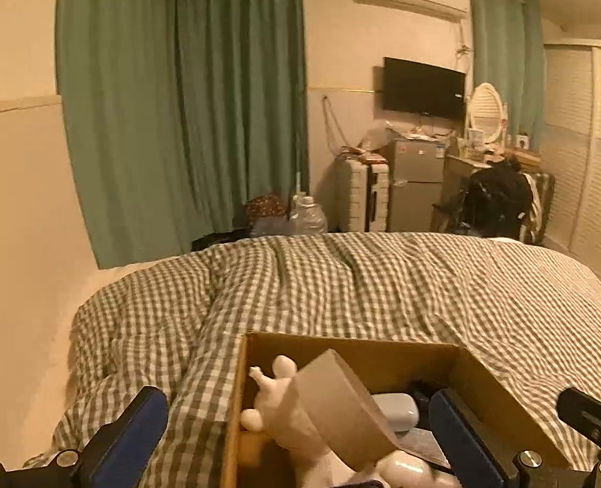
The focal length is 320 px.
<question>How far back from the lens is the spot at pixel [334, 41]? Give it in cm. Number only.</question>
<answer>249.7</answer>
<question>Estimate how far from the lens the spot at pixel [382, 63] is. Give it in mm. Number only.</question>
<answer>2591</answer>
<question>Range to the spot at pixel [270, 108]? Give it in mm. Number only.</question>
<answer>2772</answer>
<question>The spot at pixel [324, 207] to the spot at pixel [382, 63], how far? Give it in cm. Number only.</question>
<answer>150.5</answer>
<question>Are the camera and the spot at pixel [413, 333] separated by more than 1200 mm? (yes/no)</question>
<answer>no</answer>
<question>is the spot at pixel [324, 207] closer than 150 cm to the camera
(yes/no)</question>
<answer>no</answer>
